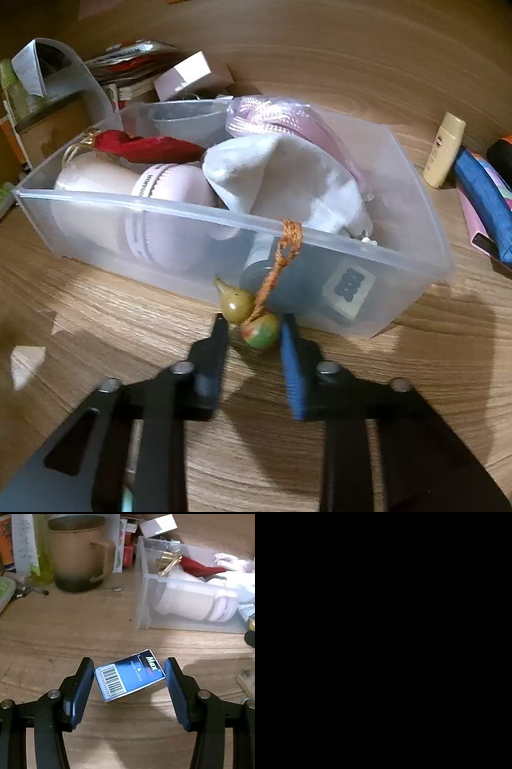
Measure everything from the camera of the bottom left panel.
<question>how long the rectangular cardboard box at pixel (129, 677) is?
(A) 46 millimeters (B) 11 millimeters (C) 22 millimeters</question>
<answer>A</answer>
